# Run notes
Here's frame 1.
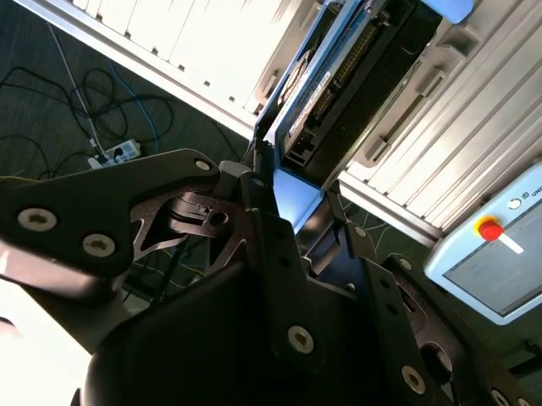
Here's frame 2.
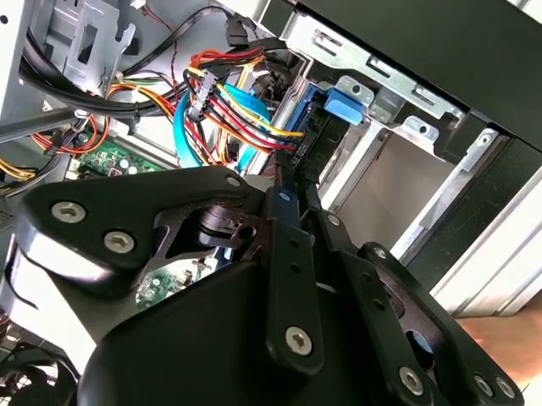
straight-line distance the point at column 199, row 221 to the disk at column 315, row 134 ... 0.080 meters
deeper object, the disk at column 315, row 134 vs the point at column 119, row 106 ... the point at column 119, row 106
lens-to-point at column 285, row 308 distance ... 0.070 meters
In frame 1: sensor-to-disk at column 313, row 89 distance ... 0.137 meters
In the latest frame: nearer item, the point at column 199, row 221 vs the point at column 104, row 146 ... the point at column 199, row 221
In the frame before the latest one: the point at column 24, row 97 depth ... 1.332 meters
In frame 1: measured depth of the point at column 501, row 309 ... 0.583 meters
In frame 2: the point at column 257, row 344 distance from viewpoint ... 0.064 meters
